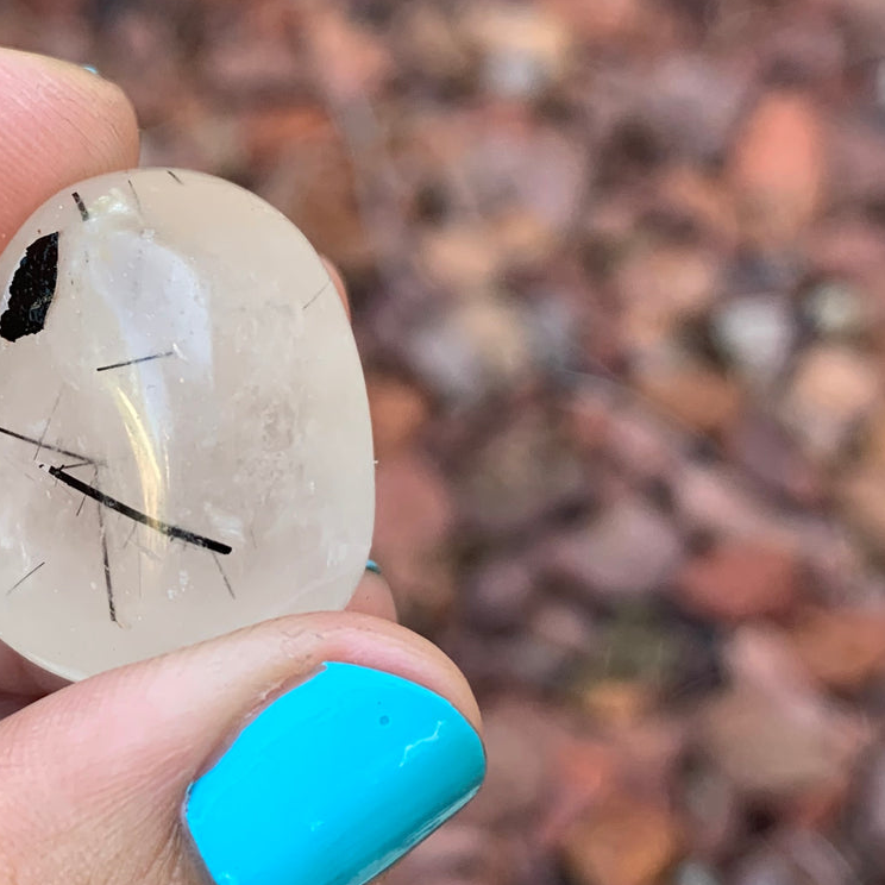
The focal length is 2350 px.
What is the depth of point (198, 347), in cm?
13.5
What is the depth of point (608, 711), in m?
0.187
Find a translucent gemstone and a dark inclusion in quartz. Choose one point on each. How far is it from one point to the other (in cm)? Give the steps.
Translucent gemstone: pixel (152, 426), depth ≈ 13.4 cm
Dark inclusion in quartz: pixel (31, 290), depth ≈ 13.8 cm
Difference across the image ≈ 1.1 cm
Depth difference = 13.8 − 13.4 = 0.4 cm
Distance = √(difference across the image² + depth difference²) = √(1.1² + 0.4²) = 1.2 cm
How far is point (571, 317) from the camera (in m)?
0.205
